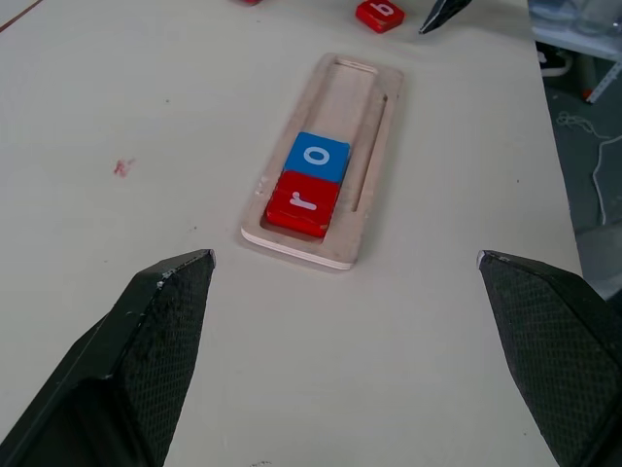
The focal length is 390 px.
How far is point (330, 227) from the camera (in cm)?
18.8
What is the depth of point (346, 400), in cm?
15.0
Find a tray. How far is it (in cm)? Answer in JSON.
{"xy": [374, 108], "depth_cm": 24.4}
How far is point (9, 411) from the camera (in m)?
0.130
